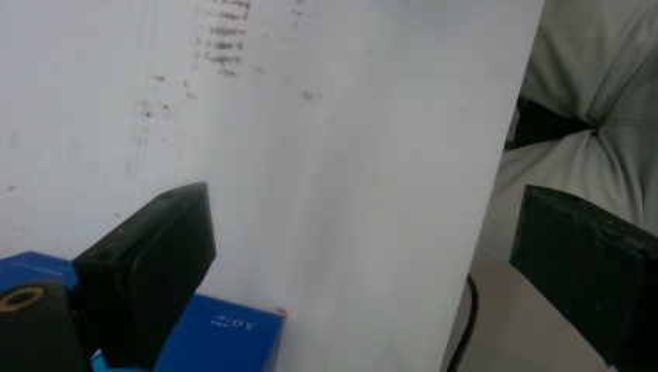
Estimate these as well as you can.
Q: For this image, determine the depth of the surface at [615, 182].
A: Relative to the camera, the surface at [615, 182] sits at a depth of 14.9 in.
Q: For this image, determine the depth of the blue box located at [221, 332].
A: Relative to the camera, the blue box located at [221, 332] sits at a depth of 10.1 in.
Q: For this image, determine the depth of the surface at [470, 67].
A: Relative to the camera, the surface at [470, 67] sits at a depth of 10.3 in.
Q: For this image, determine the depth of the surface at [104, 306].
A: Relative to the camera, the surface at [104, 306] sits at a depth of 2.4 in.
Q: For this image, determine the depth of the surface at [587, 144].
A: Relative to the camera, the surface at [587, 144] sits at a depth of 16.5 in.
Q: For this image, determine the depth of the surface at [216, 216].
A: Relative to the camera, the surface at [216, 216] sits at a depth of 11.4 in.
